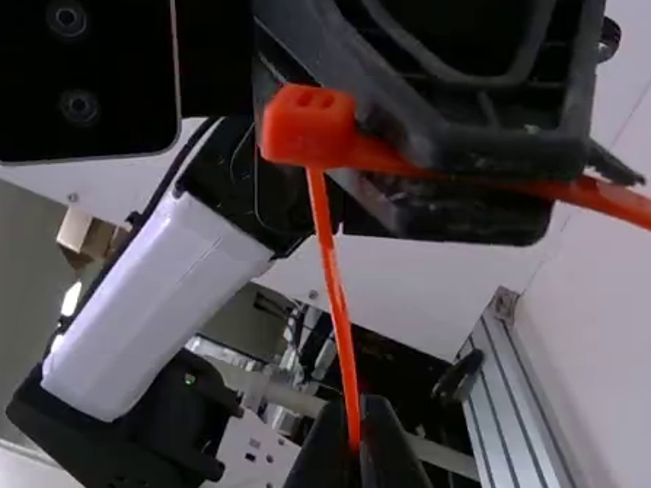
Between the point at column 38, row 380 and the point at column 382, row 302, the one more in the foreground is the point at column 38, row 380.
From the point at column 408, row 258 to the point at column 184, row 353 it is fifty-two centimetres.
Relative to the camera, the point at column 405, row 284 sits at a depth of eighty-nine centimetres.
